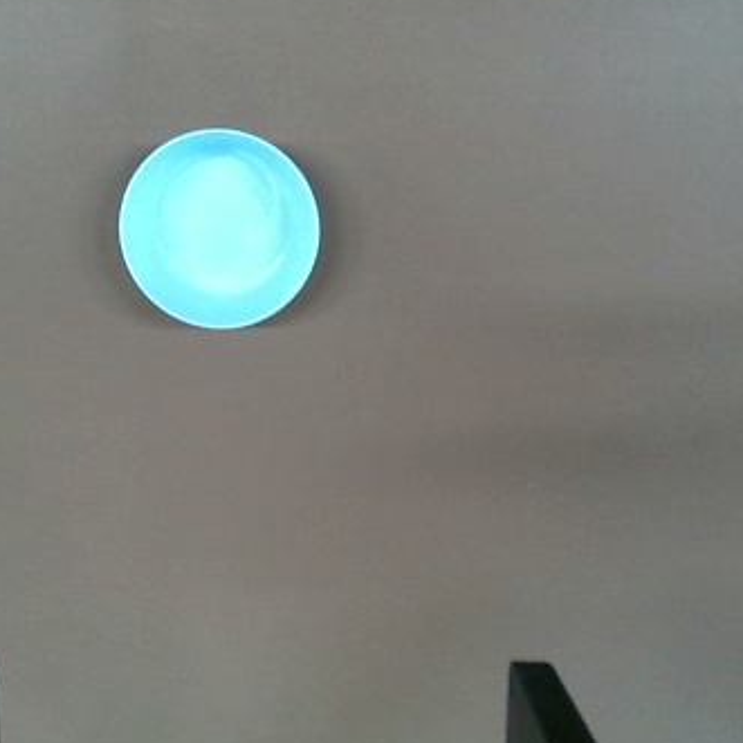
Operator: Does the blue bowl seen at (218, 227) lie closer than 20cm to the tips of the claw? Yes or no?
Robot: no
